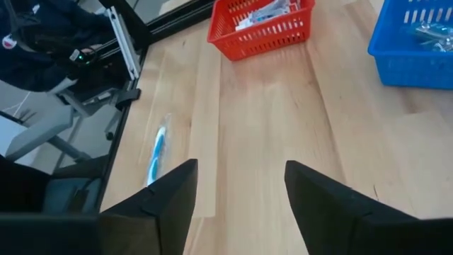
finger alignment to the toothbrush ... left: 113 millimetres; down: 113 millimetres
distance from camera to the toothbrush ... 323 millimetres
